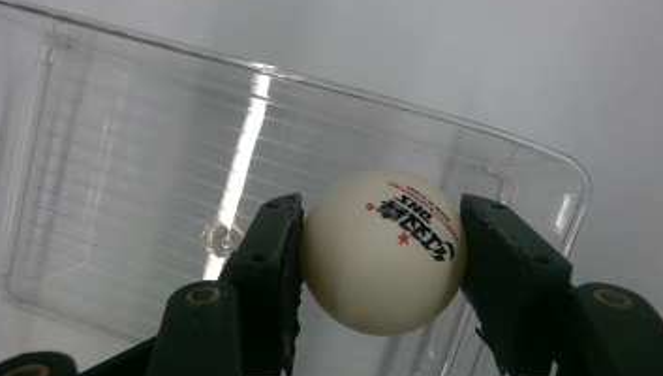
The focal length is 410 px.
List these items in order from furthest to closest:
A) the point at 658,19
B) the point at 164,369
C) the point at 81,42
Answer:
1. the point at 81,42
2. the point at 658,19
3. the point at 164,369

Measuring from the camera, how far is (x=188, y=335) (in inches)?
2.30

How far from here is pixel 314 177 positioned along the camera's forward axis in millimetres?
212

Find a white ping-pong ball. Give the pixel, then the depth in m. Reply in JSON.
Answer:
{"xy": [382, 252], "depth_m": 0.071}

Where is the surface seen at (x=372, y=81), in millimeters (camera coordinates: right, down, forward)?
(21, -53, 205)

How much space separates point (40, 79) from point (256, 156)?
13.4 cm

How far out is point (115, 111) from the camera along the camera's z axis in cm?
22.9

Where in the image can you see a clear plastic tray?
[117,164]

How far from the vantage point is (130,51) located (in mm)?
226

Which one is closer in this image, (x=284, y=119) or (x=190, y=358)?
(x=190, y=358)

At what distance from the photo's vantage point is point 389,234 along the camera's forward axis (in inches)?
2.82

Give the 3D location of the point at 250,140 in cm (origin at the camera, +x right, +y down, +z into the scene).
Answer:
(-4.2, -2.5, 21.6)

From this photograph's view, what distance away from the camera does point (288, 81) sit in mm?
212

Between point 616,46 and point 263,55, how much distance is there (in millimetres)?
169

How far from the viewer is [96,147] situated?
9.16 inches

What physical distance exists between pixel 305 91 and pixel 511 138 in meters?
0.10

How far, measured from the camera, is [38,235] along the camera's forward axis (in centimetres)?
24.6

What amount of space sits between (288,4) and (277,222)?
159 mm
